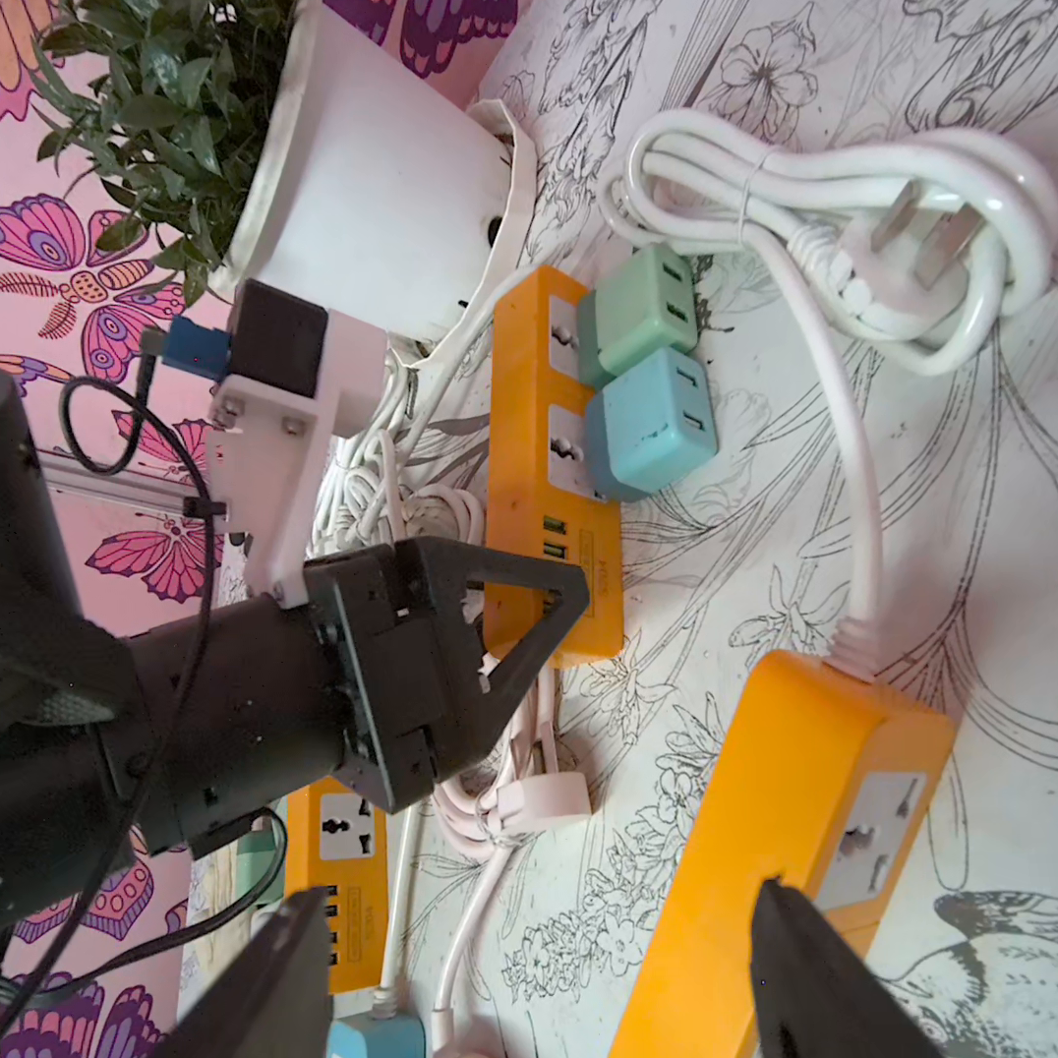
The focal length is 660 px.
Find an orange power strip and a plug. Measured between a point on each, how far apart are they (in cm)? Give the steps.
Orange power strip: at (546, 516), depth ≈ 25.3 cm
Plug: at (637, 311), depth ≈ 26.1 cm
Difference in the image plane ≈ 8.4 cm
Depth difference = 26.1 − 25.3 = 0.8 cm
Distance = √(difference in the image plane² + depth difference²) = √(8.4² + 0.8²) = 8.4 cm
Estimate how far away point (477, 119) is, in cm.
43.1
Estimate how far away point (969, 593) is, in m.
0.174
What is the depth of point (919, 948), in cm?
17.0
